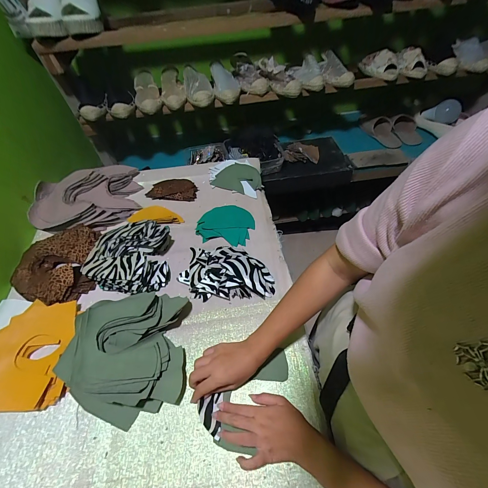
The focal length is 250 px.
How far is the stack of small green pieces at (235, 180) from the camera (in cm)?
73.5
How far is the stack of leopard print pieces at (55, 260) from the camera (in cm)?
58.0
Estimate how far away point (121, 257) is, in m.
0.542
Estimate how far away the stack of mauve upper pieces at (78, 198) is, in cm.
68.3
